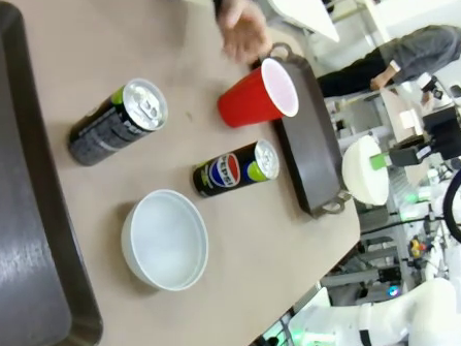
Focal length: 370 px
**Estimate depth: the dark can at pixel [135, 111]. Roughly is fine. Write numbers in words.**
thirty-three centimetres

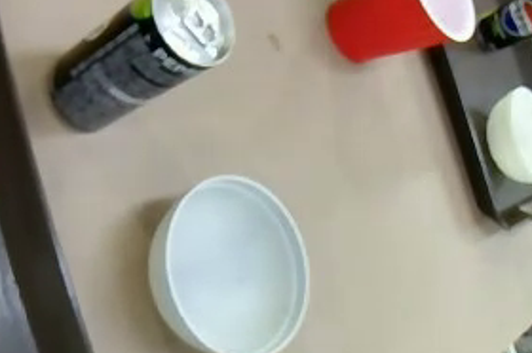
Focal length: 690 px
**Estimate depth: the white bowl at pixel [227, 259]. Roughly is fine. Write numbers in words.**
forty-six centimetres

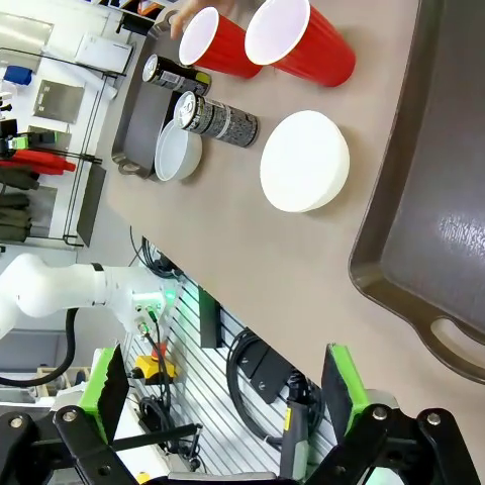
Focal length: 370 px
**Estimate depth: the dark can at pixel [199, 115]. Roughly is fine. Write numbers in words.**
forty-five centimetres

